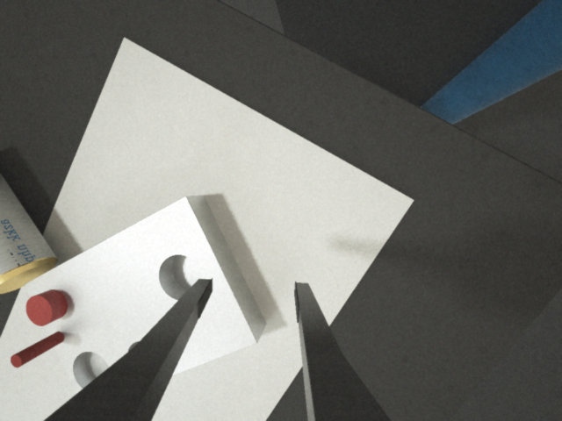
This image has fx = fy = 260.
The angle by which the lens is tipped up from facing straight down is 11 degrees.
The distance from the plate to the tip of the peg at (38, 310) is 1.3 centimeters.
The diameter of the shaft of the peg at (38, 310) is 2.7 centimeters.
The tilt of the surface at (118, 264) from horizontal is 0 degrees.
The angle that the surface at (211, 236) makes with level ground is 89 degrees.
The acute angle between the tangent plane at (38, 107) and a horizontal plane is 0 degrees.
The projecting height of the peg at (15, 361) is 3.3 centimeters.
